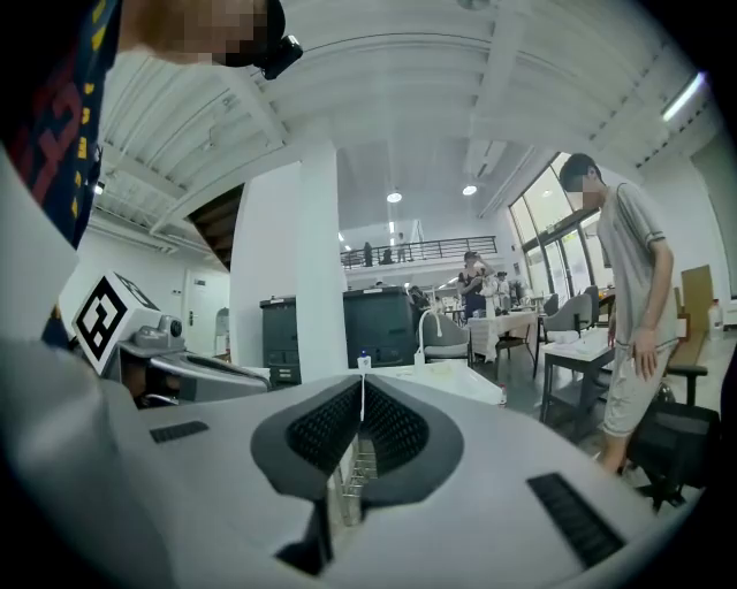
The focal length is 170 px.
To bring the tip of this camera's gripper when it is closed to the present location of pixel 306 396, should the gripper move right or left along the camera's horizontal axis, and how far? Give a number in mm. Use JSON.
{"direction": "left", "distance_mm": 22}

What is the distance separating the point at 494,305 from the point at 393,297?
131.7cm

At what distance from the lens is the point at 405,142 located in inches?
154.63

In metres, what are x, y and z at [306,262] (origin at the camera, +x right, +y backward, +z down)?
(-0.354, -0.986, -0.168)

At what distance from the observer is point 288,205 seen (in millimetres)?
2026

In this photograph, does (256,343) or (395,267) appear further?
(395,267)

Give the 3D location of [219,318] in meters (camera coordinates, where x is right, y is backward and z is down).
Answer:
(-2.179, -2.108, 0.393)

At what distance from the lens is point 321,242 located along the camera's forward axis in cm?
99.4

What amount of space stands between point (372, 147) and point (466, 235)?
4.737 meters

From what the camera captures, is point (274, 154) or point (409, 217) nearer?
point (274, 154)

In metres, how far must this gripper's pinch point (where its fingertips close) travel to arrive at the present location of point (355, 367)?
1.203

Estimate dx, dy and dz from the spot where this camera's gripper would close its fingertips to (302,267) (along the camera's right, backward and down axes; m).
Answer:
(-0.374, -0.879, -0.195)

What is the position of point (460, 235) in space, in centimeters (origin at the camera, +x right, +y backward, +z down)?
(368.6, -627.3, -223.7)

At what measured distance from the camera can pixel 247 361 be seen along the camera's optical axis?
4.174 ft

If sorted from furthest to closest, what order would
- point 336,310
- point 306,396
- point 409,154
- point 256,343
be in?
point 409,154 → point 256,343 → point 336,310 → point 306,396

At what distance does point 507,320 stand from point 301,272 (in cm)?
196.6

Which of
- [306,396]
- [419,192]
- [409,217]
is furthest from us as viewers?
[409,217]

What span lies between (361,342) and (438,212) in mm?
6776

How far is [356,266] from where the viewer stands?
20.563 feet

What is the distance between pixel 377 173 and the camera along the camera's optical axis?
4.851 m

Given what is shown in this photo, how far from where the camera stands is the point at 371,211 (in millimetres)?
6003

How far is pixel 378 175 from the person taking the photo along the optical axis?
4930 millimetres

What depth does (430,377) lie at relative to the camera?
82.7 cm

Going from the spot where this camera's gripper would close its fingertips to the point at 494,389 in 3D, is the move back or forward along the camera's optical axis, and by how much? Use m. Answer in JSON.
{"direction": "forward", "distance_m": 0.436}

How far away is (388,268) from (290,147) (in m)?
5.171

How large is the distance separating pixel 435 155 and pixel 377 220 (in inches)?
118.03
